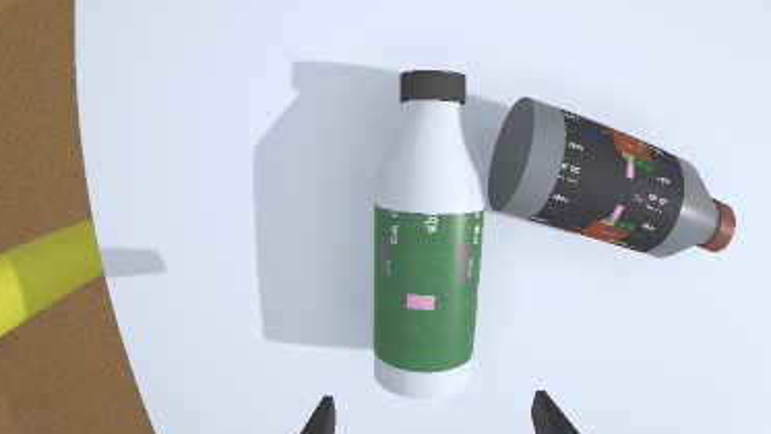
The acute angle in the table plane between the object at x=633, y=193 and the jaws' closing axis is 15 deg.
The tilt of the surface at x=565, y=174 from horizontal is 5 deg.
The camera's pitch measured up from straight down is 10 deg.
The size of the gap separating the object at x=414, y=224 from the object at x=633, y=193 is 0.005 meters.
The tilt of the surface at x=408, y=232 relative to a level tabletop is 27 deg.
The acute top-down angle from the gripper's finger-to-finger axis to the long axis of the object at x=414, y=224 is 88 deg.
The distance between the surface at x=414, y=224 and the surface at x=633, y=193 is 0.100 meters.
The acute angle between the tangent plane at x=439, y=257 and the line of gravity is 86 deg.
